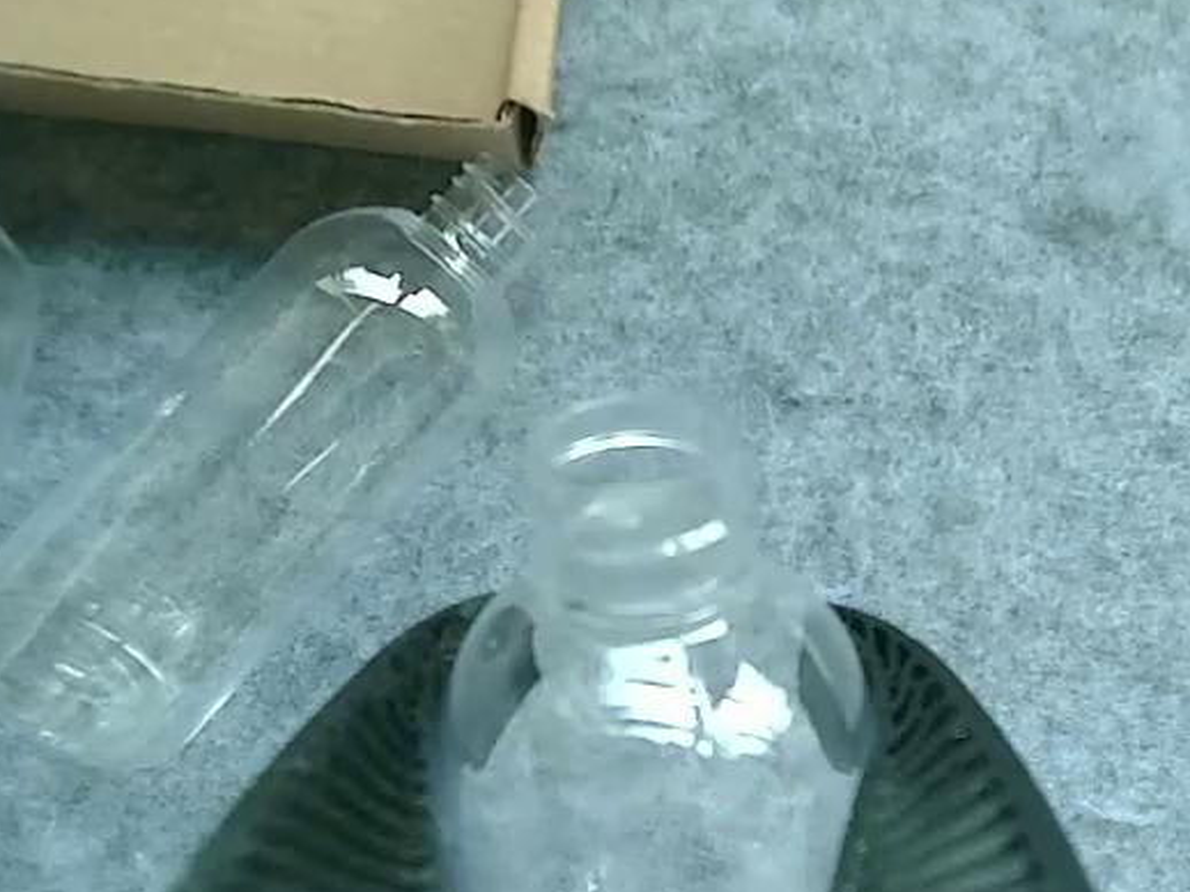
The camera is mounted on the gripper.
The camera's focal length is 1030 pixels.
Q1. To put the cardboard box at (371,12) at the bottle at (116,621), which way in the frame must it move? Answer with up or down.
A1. down

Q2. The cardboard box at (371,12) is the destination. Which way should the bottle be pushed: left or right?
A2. right

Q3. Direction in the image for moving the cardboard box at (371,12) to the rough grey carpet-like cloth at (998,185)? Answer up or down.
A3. down

